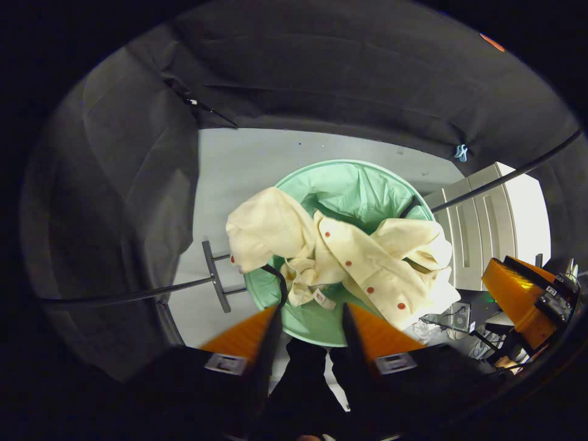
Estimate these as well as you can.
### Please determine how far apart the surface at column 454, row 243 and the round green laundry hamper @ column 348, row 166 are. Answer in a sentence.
My estimate is 44.3 centimeters.

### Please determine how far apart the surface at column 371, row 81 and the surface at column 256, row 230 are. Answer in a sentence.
My estimate is 72.4 centimeters.

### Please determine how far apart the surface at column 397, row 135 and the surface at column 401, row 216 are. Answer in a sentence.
My estimate is 75.9 centimeters.

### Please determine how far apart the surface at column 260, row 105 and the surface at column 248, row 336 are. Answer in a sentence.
My estimate is 91.0 centimeters.

